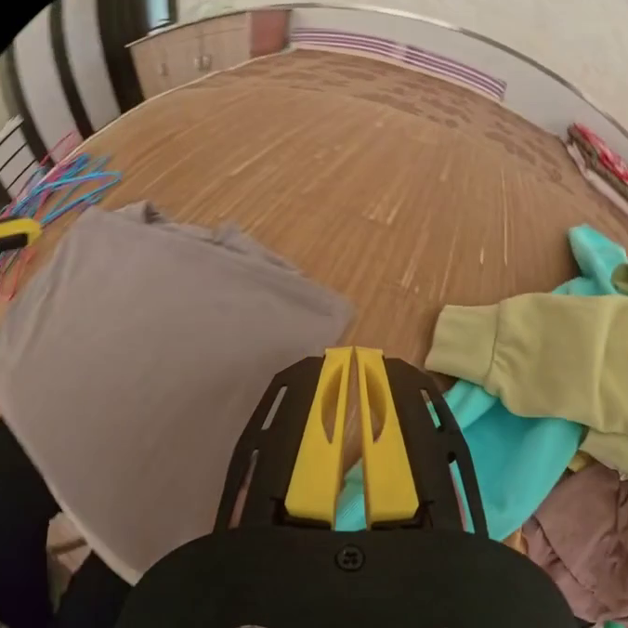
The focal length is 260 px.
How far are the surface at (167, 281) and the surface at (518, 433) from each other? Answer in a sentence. The surface at (518, 433) lies at a distance from the surface at (167, 281) of about 38.8 centimeters.
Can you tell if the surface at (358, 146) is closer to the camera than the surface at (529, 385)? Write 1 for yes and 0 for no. 0
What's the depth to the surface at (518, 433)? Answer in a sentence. The surface at (518, 433) has a depth from the camera of 17.1 centimeters.
